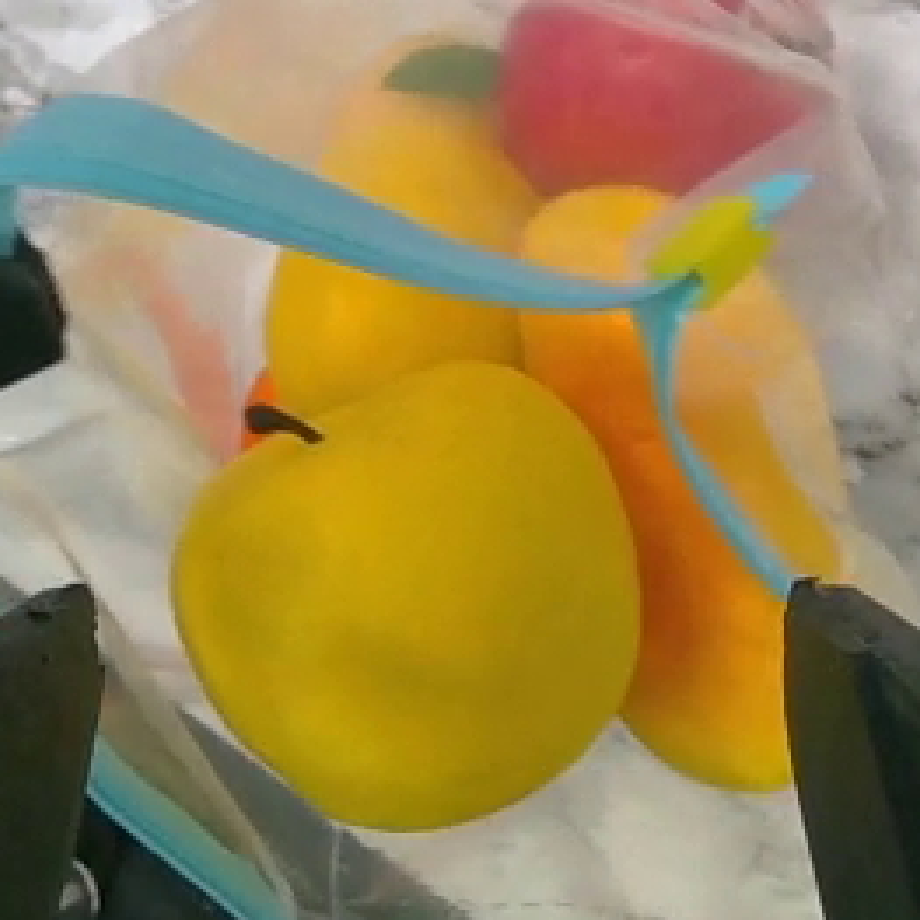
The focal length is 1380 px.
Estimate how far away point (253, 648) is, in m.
0.20
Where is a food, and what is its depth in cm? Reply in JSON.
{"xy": [400, 575], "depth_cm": 19.9}
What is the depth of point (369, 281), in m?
0.27
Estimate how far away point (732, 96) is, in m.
0.29
